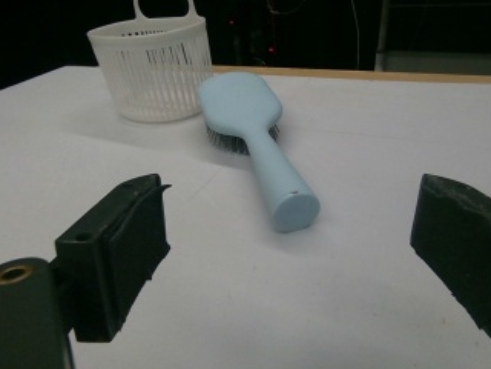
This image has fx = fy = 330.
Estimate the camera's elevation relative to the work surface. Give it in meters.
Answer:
0.151m.
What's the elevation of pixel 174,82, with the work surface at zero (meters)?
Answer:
0.042m.
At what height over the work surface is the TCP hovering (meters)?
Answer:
0.079m.
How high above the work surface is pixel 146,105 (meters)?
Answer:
0.024m.
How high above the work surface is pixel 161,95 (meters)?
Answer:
0.032m.
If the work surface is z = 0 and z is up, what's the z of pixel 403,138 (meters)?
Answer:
0.000m.
